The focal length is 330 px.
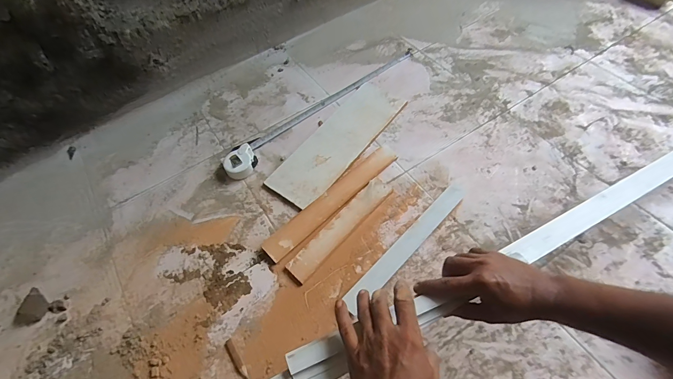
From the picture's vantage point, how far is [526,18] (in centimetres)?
100.8

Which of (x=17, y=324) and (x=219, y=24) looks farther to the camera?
(x=219, y=24)

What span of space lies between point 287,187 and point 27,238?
557mm

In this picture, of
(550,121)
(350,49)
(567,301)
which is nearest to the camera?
(567,301)

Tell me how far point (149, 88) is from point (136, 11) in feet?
0.583

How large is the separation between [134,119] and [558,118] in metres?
1.054

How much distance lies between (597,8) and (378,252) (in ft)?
3.339

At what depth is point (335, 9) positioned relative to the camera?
1.039m

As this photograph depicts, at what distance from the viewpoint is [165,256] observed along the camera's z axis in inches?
25.59

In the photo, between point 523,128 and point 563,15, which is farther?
point 563,15

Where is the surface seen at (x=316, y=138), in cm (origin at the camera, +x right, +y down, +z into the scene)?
(-4.8, -12.0, 79.4)

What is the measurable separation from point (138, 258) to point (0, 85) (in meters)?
0.509

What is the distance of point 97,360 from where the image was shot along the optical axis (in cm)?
55.2

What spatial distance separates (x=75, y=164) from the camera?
800 mm

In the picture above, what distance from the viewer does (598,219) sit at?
0.534 m

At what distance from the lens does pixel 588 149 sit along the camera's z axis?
2.462ft

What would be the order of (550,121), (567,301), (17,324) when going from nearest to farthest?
(567,301), (17,324), (550,121)

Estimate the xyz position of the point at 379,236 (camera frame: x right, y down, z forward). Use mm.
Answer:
(83, 92, 653)

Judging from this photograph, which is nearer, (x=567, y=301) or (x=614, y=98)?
(x=567, y=301)

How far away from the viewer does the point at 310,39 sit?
1012mm

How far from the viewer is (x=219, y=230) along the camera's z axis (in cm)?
67.7

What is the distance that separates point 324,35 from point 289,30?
0.343 ft

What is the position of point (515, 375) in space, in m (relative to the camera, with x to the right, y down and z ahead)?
(0.275, 0.287, 0.513)
